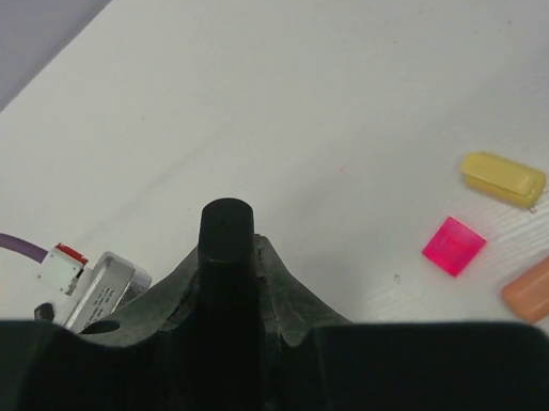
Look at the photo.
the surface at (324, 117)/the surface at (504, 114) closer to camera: The surface at (504, 114).
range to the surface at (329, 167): 13.2 inches.
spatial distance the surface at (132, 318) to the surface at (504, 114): 11.0 inches.
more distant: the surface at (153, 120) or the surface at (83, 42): The surface at (83, 42).
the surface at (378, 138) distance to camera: 12.6 inches.
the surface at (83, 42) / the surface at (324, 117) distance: 14.8 inches.
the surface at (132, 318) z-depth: 3.1 inches.
